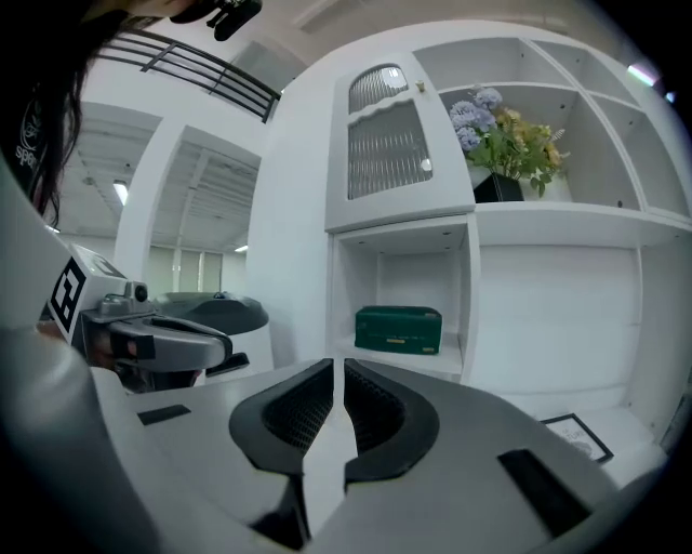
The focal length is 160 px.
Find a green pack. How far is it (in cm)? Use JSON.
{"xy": [398, 328], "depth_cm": 28.0}
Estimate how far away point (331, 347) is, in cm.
35.5
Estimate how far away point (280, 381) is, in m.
0.07
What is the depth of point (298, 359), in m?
0.79
